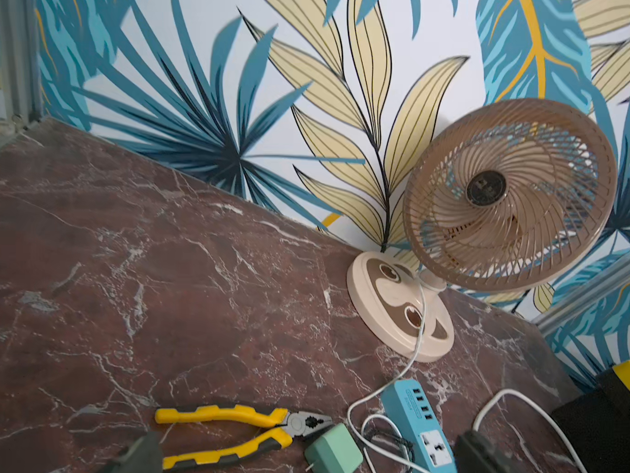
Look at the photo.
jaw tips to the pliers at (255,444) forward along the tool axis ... 121 mm
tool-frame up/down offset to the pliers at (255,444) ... 173 mm down
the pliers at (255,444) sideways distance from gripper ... 47 mm to the left
